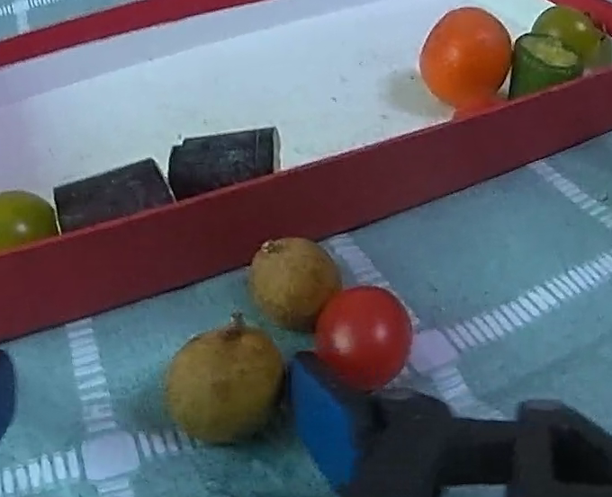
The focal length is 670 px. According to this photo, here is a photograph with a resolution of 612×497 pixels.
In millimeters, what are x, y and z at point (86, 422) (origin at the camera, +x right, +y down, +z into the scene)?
(-55, 46, 163)

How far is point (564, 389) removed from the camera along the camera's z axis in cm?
16.2

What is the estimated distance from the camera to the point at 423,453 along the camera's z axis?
8.7 centimetres

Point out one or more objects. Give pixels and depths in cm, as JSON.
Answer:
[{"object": "red cherry tomato", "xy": [362, 336], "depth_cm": 16.1}, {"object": "orange fruit", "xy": [466, 53], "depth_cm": 25.9}, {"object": "red tray", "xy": [352, 190], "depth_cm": 20.6}, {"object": "green tomato", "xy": [8, 224], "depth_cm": 18.0}]

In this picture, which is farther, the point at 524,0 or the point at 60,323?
the point at 524,0

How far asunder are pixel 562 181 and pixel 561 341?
82 mm

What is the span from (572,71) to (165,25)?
207 millimetres

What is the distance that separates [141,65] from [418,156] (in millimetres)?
183

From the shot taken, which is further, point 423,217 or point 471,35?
point 471,35

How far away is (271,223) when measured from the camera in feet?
0.652

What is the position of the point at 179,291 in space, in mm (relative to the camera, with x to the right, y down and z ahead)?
(-38, 13, 200)

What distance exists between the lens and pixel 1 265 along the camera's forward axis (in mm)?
168

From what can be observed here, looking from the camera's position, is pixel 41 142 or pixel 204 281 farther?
pixel 41 142

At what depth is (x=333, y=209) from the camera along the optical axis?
20.7 centimetres

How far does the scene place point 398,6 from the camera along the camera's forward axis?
377mm

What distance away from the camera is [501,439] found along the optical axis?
0.095 m

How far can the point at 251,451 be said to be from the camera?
0.508 feet

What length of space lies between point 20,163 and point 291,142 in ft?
0.377
